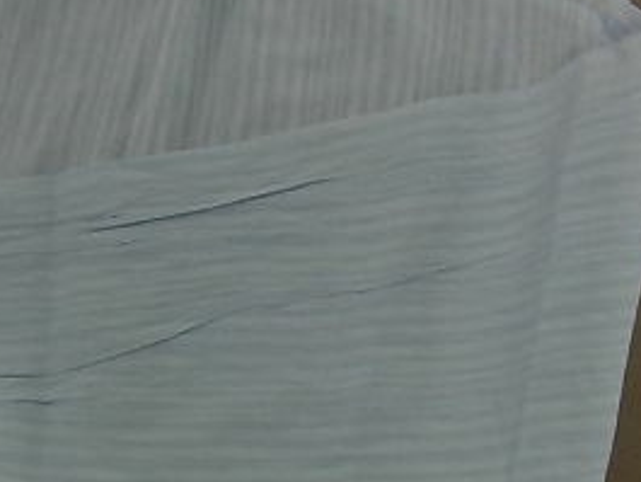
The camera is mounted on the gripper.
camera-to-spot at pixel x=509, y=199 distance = 32.8cm
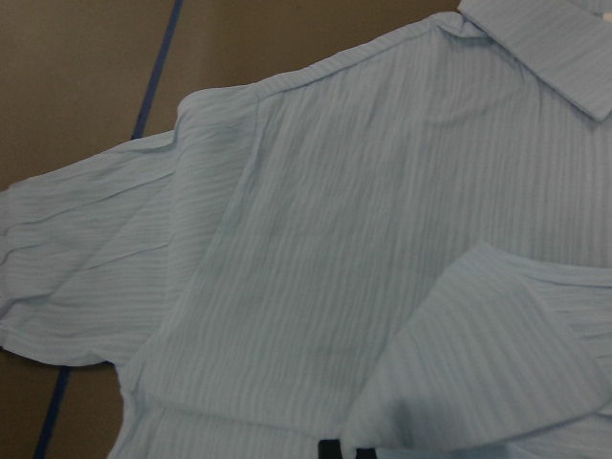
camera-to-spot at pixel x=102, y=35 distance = 41.7cm
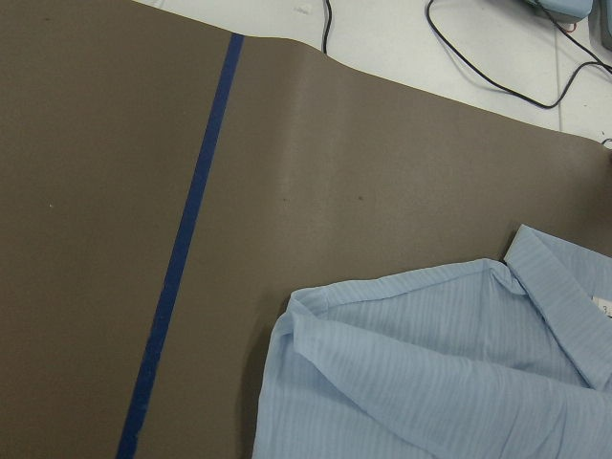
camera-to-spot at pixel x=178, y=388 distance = 26.8cm
